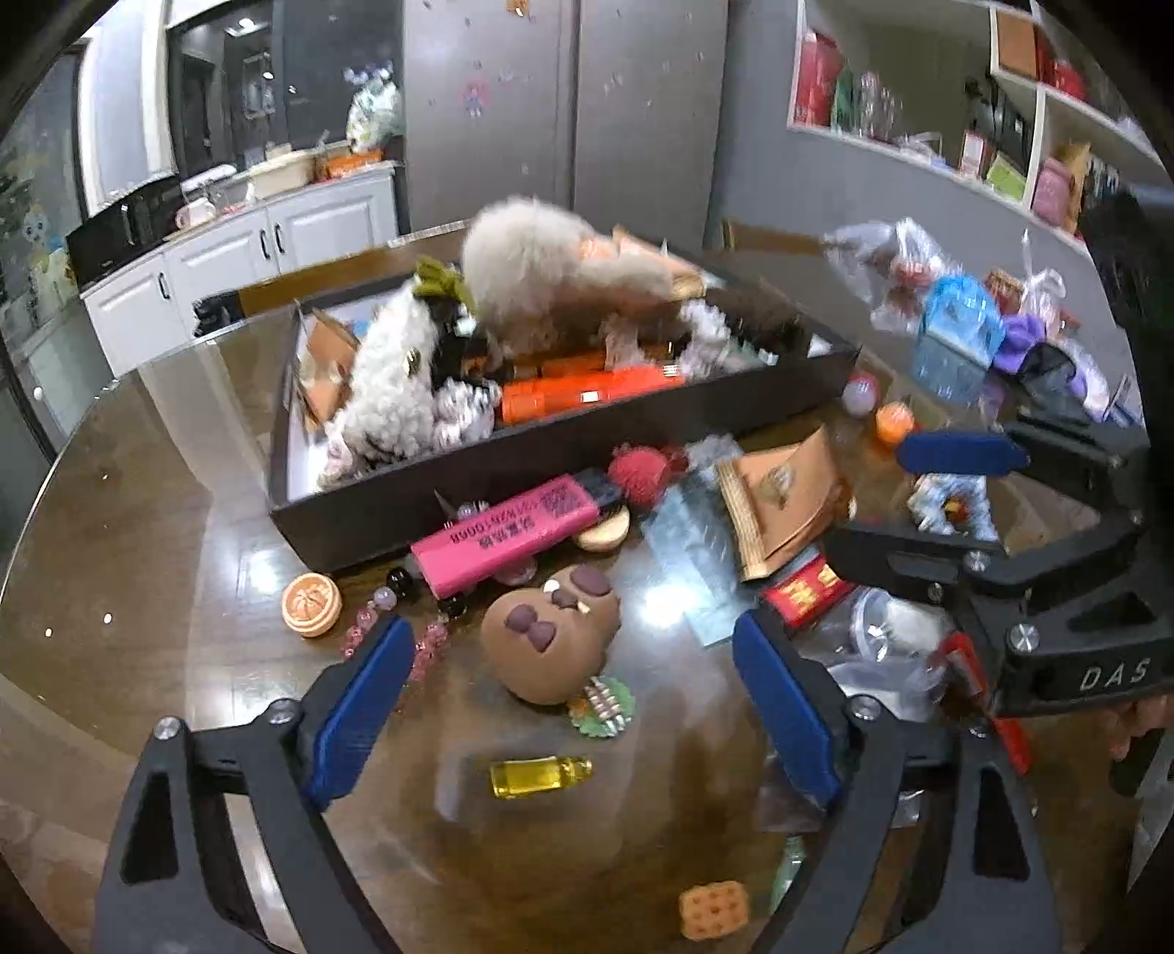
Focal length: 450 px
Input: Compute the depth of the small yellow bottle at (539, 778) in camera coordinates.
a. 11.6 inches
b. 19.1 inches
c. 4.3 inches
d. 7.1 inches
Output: c.
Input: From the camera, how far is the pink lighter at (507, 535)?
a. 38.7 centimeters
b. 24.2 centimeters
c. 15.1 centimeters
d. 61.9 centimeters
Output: c.
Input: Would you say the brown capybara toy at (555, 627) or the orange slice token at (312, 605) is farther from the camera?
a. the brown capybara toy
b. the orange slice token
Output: b.
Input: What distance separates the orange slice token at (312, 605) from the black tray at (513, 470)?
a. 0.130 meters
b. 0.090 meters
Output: b.
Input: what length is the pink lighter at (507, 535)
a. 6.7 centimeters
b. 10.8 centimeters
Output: a.
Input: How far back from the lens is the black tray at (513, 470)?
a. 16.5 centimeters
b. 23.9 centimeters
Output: a.
